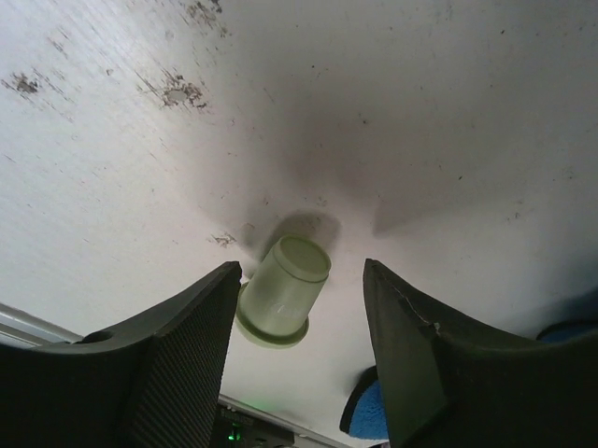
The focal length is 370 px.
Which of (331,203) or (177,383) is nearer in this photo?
(177,383)

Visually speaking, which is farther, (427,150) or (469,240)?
(469,240)

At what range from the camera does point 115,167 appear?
122 millimetres

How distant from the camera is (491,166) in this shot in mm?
141

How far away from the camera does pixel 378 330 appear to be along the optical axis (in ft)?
0.393

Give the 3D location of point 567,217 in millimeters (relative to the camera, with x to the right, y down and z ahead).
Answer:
(125, -4, 170)

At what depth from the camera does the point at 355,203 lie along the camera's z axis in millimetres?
147

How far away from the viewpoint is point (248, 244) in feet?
0.518

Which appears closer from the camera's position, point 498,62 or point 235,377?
point 498,62

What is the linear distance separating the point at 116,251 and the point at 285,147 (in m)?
0.086

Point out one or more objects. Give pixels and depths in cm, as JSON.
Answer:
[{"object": "capsule", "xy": [280, 299], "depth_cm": 14.4}]

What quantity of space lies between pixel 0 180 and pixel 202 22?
88mm

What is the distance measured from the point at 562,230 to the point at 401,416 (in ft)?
0.459

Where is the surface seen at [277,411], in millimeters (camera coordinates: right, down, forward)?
(-22, 164, 324)

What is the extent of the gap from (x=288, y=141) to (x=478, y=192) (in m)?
0.084

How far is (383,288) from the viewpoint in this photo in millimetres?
111

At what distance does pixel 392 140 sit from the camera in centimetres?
12.7

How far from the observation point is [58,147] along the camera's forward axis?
11.5 cm
